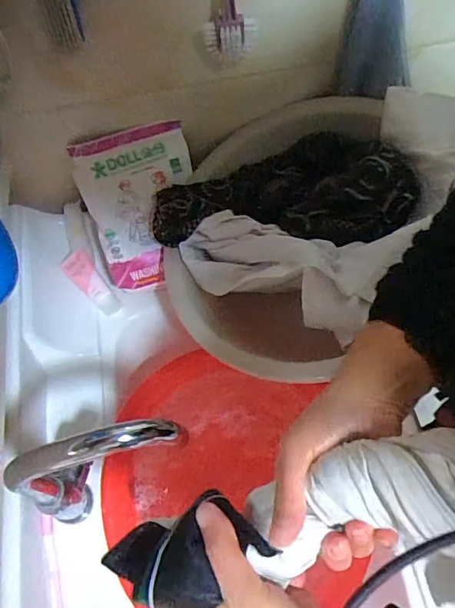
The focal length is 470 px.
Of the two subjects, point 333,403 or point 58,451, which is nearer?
point 333,403

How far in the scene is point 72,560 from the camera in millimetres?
526

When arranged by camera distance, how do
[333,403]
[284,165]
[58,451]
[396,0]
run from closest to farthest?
[333,403]
[58,451]
[396,0]
[284,165]

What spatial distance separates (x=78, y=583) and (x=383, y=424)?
40.6 cm

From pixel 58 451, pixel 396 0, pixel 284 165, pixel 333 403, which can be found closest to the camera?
pixel 333 403

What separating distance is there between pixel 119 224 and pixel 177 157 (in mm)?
118

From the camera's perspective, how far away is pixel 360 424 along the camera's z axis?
310mm

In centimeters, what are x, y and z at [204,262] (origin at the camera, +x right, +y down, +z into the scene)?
(-2.8, -5.2, 59.3)

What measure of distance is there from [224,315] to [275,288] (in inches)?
2.90

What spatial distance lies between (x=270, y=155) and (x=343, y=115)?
0.11 meters

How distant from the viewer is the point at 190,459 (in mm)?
601

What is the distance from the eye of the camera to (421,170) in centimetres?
53.9

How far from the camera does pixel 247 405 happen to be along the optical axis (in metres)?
0.65

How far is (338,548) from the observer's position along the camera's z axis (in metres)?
0.29

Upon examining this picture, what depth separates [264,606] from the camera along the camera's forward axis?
273 millimetres

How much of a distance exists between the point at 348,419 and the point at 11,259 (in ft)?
0.84

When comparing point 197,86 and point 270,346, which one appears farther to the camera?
point 197,86

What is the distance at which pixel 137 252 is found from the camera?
2.036 feet

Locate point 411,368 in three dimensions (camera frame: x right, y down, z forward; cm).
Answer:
(12.5, 4.4, 32.1)

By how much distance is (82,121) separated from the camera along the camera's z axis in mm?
595

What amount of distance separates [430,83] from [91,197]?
1.592 feet

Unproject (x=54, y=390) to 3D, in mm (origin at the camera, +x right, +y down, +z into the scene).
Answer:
(-218, 109, 597)
